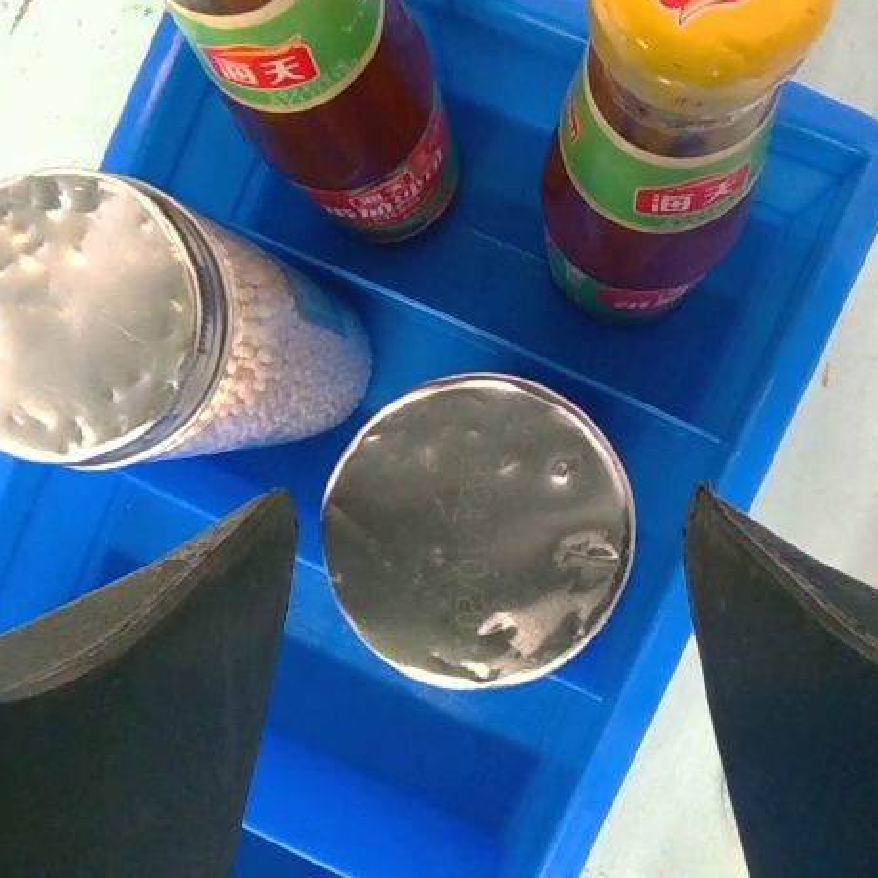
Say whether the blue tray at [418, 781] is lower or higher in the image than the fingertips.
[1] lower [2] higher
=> 1
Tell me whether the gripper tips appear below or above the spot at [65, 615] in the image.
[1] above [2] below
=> 1
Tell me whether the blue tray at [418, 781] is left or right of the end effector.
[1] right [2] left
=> 2
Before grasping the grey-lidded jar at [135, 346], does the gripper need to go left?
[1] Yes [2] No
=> 1
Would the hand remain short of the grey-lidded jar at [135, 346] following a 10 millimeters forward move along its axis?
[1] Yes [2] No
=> 1
